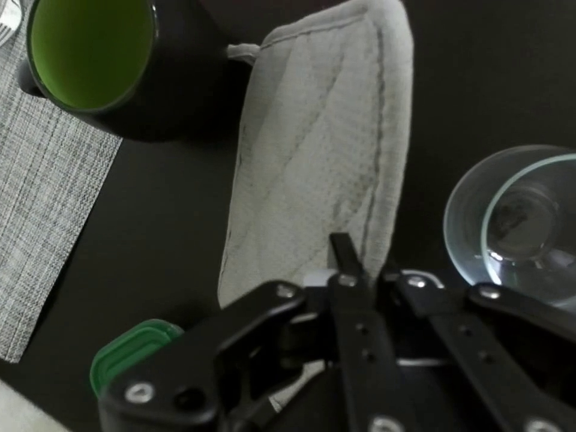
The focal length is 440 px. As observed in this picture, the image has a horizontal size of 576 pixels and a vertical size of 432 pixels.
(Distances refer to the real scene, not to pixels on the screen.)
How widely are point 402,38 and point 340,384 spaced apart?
0.12 metres

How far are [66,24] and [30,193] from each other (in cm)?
19.3

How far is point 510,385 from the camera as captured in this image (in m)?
0.08

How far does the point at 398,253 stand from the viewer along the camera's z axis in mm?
304

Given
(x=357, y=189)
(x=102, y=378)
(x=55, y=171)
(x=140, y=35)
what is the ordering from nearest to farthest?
1. (x=357, y=189)
2. (x=140, y=35)
3. (x=102, y=378)
4. (x=55, y=171)

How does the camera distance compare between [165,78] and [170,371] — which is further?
[165,78]

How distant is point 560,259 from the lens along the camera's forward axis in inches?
10.19

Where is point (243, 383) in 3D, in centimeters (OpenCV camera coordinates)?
(-1.1, 4.1, 10.7)

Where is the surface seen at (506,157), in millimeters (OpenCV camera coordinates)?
(133, -36, 274)

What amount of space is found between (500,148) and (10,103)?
40.4 centimetres

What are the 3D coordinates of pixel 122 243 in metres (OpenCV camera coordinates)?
(-0.140, 0.023, 0.367)

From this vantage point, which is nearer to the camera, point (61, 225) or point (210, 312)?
point (210, 312)

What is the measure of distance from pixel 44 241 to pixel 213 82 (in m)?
0.23

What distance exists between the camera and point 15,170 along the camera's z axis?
394 millimetres

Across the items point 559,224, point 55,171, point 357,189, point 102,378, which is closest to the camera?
point 357,189

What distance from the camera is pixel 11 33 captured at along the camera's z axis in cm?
38.2

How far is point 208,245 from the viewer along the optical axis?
34.4 centimetres

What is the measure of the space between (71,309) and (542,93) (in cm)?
39.8

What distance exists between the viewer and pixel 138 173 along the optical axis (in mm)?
359

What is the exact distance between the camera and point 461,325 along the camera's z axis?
0.10m

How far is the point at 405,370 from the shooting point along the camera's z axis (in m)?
0.10

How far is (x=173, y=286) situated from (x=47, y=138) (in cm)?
17.5

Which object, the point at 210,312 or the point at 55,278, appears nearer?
the point at 210,312
